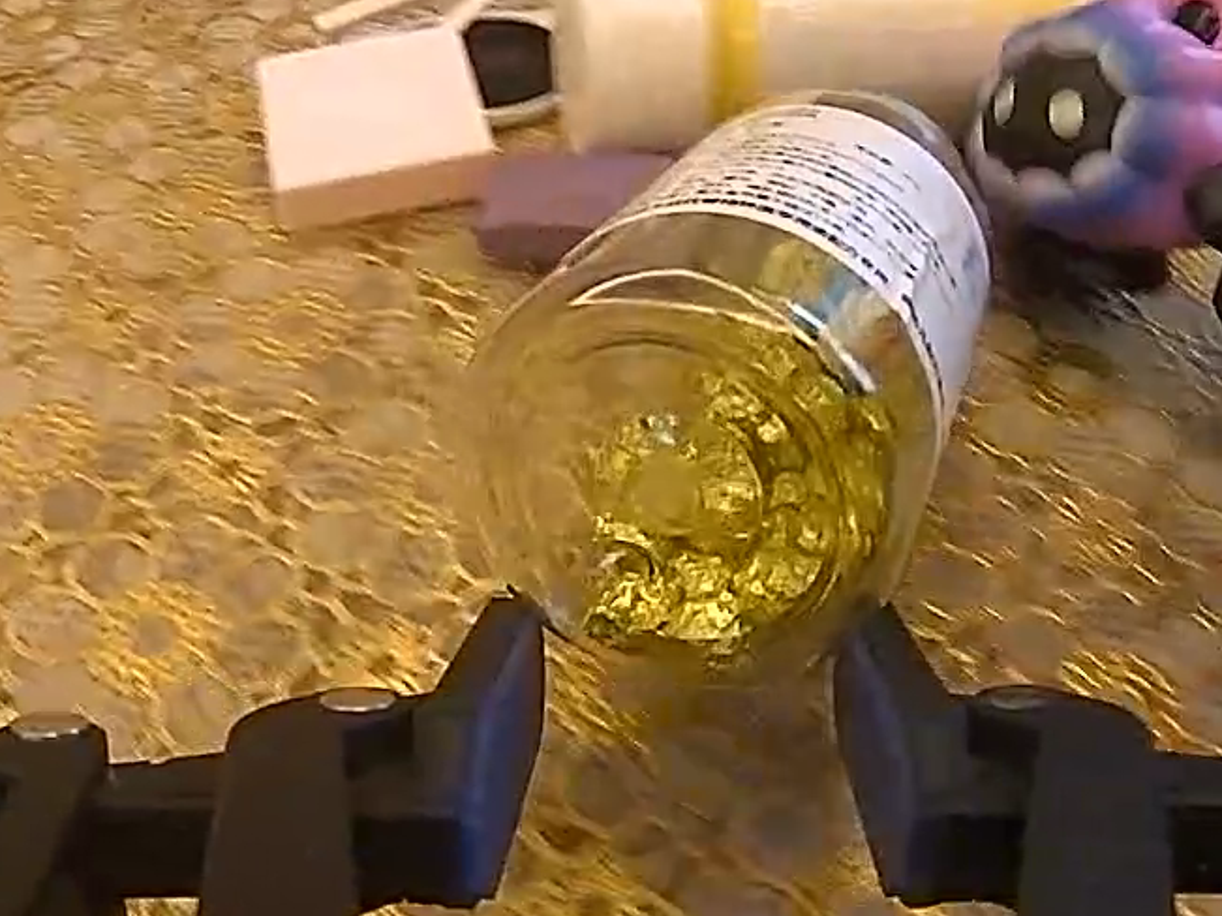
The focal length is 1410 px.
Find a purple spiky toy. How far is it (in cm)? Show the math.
Pixel: (1114, 134)
Endpoints: (1073, 10), (1179, 246)
Size in pixels = sqrt((1179 - 1073)^2 + (246 - 10)^2) = 259 px
True size ≈ 4.4 cm
Distance = focal length * true size / size in pixels = 1410 * 4.4 / 259 = 24.0 cm
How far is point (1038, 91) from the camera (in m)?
0.236
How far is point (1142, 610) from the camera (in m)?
0.199
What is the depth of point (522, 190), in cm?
24.8
